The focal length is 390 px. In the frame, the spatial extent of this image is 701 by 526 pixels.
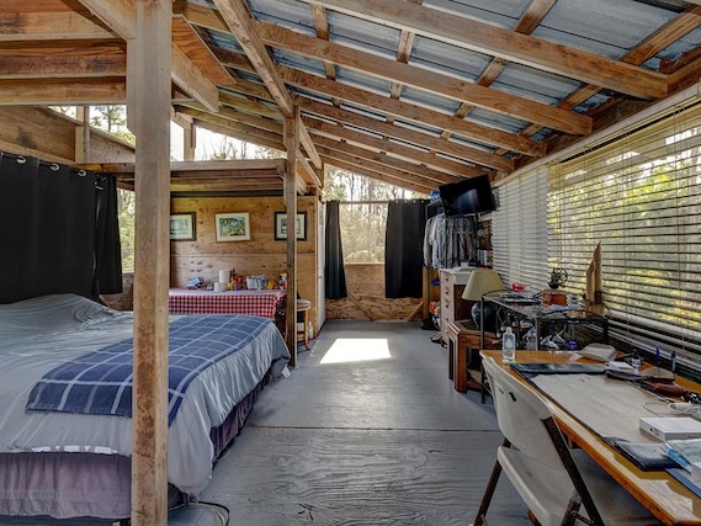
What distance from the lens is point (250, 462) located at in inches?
91.5

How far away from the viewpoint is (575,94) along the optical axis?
2622 millimetres

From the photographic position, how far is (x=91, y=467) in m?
1.75

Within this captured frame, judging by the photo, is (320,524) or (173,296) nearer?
(320,524)

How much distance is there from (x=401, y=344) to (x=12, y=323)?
413 centimetres

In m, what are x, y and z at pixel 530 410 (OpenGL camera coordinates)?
(0.58, -0.47, -1.24)

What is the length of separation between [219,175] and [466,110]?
2.85 m

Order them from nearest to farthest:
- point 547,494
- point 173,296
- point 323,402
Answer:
point 547,494 < point 323,402 < point 173,296

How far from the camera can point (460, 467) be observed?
2.27m

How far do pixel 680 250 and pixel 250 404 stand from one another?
2.89 metres

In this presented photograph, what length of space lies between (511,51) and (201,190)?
4.95 metres

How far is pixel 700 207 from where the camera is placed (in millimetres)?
1787

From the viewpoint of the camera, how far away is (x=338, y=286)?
6996 mm

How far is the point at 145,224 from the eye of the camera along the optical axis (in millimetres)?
1448

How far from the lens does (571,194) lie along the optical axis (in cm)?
307

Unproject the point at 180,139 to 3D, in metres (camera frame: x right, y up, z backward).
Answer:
(-2.70, 1.95, -6.10)

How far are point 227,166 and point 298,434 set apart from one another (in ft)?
9.43

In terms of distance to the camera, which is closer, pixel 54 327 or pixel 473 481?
pixel 473 481

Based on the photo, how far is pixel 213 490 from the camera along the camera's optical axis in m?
2.05

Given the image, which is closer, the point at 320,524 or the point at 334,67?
the point at 320,524

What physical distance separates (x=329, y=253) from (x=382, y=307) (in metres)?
1.39

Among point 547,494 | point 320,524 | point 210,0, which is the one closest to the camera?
point 547,494

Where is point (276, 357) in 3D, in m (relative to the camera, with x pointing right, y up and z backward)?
(-0.70, -0.89, -3.63)
